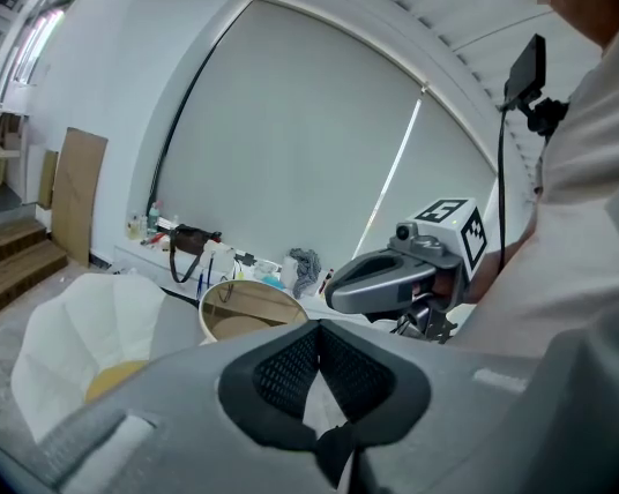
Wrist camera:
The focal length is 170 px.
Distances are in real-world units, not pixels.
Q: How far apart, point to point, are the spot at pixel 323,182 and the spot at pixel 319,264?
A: about 0.639 m
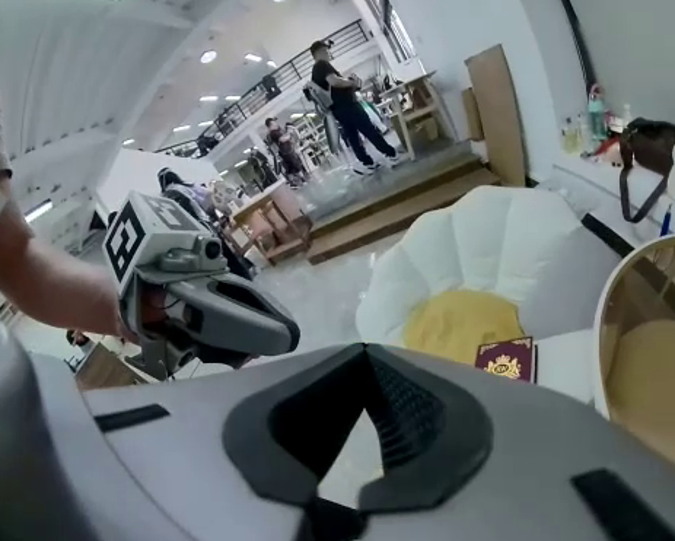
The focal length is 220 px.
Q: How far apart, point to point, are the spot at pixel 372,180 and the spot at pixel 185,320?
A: about 2.458 m
